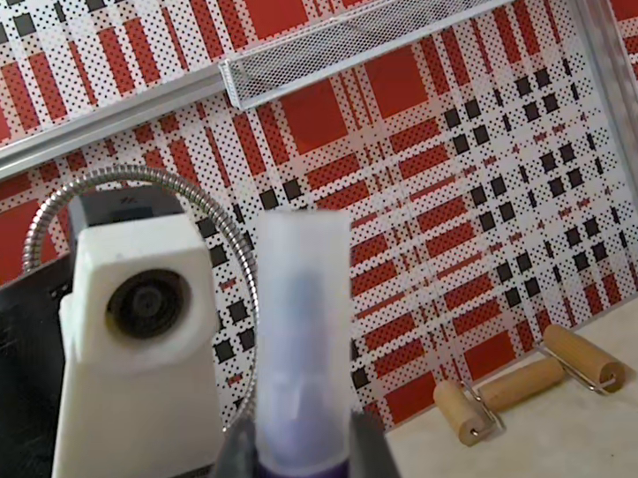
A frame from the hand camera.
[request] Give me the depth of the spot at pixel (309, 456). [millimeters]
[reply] 92 millimeters.
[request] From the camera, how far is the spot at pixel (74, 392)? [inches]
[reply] 6.9 inches.
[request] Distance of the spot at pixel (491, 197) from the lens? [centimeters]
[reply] 77.8 centimeters.
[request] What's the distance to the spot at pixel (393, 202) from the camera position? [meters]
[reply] 0.748 meters.
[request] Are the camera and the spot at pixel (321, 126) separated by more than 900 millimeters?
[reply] Nope.
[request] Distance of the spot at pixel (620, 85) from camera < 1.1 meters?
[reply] Yep.
